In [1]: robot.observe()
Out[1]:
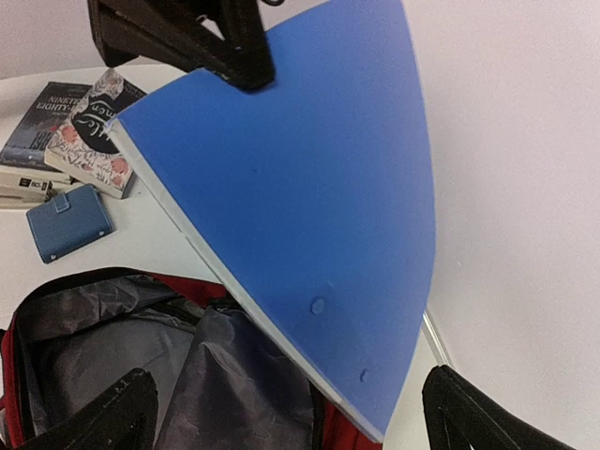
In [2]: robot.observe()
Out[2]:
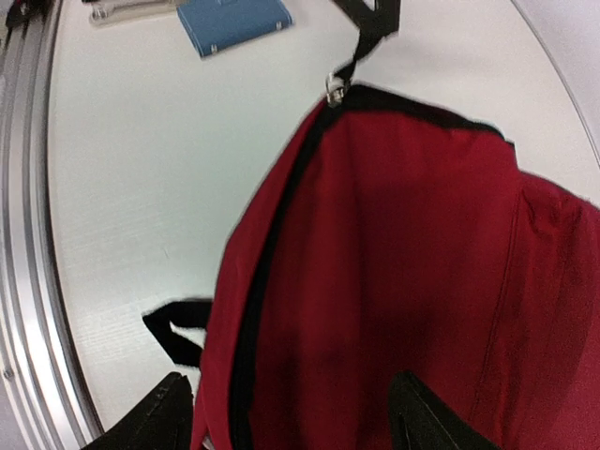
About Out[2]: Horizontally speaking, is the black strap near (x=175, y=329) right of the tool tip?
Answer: No.
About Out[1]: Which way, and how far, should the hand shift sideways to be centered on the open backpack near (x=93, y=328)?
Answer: The left-right offset of the open backpack near (x=93, y=328) with respect to the end effector is 9 in left.
